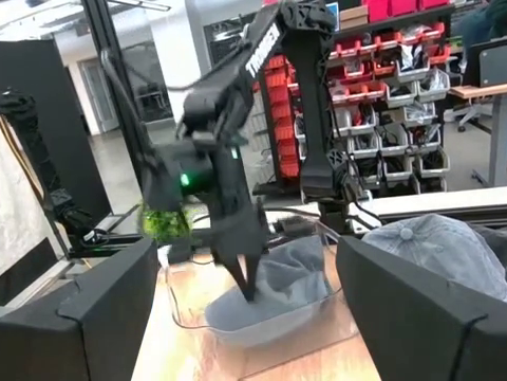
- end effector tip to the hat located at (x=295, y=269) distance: 15.3in
